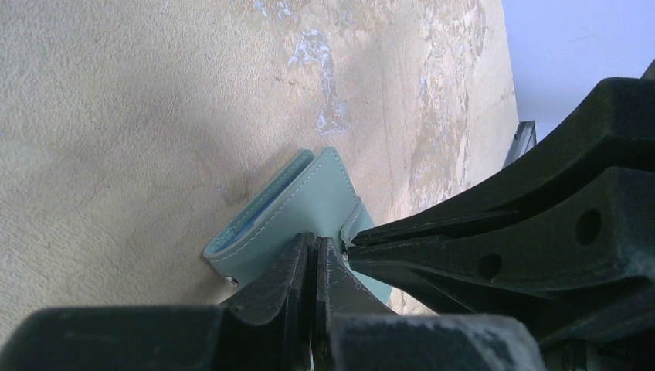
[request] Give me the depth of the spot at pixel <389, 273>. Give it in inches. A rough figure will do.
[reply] Around 6 in
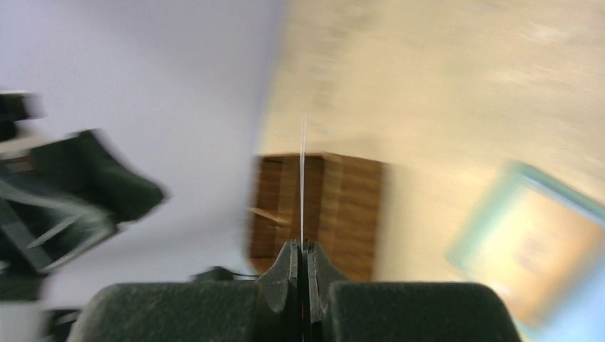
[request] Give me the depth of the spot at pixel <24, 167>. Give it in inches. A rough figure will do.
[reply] Around 10 in
